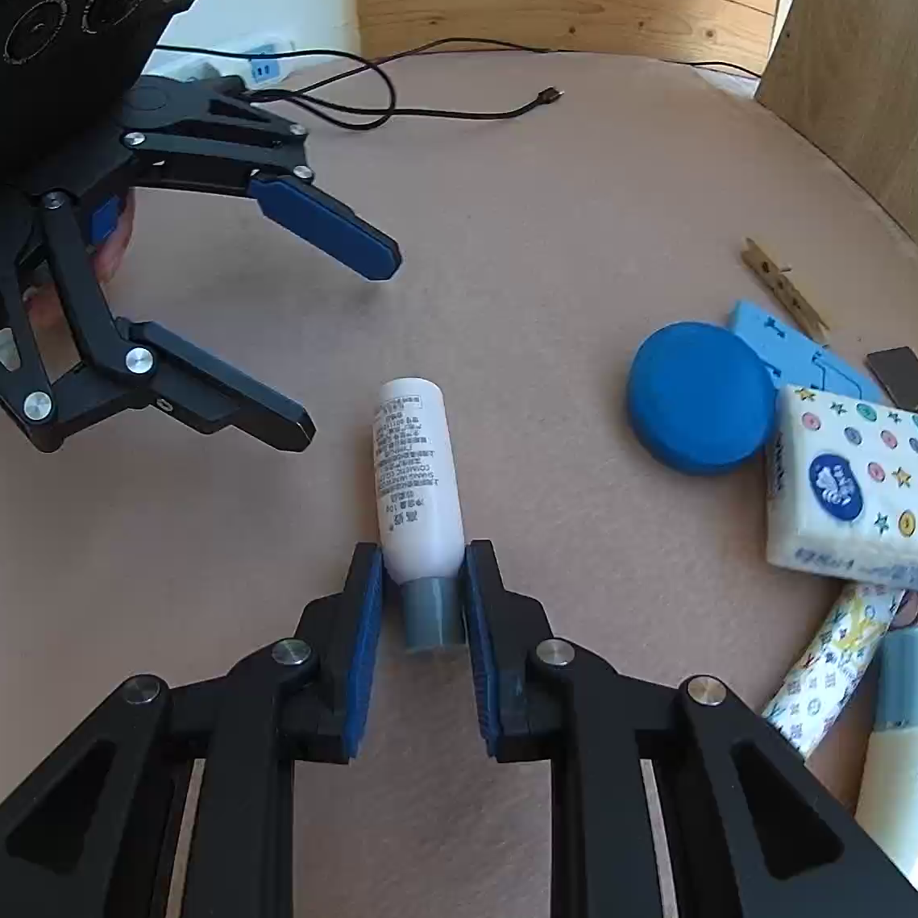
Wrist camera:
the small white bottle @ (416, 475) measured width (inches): 1
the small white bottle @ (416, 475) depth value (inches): 5
